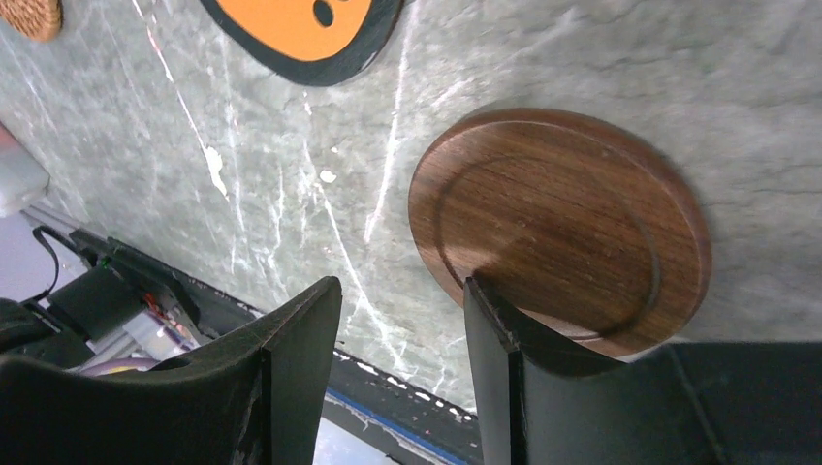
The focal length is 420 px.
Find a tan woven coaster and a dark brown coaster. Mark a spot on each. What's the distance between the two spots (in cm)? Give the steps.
Tan woven coaster: pixel (38, 28), depth ≈ 21.7 cm
Dark brown coaster: pixel (554, 208), depth ≈ 11.5 cm
Offset across the image ≈ 25.5 cm
Depth offset = 21.7 − 11.5 = 10.2 cm
Distance = √(offset across the image² + depth offset²) = √(25.5² + 10.2²) = 27.5 cm
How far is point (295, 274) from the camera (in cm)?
24.0
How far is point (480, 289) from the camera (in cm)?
12.4
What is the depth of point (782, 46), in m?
0.077
